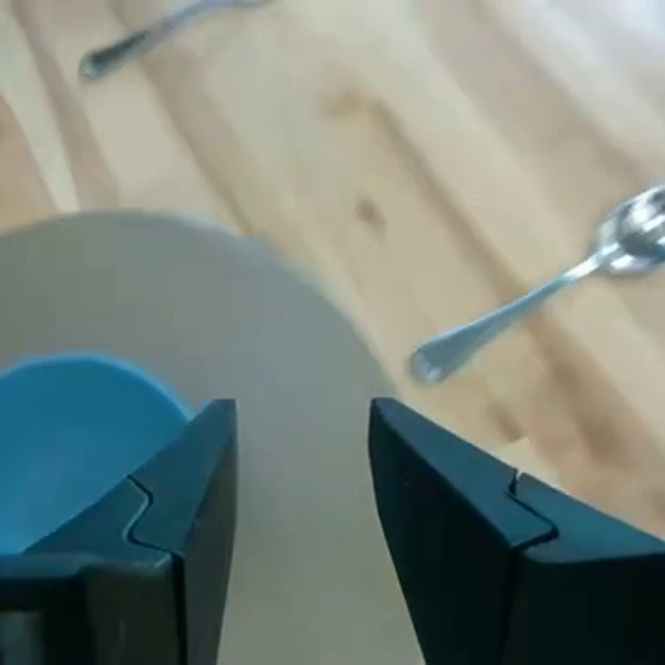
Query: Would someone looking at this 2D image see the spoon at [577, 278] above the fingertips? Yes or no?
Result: yes
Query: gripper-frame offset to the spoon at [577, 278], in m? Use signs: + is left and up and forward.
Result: [-0.168, -0.036, 0.231]
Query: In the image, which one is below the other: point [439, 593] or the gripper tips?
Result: point [439, 593]
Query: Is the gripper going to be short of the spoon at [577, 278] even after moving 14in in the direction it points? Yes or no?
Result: no
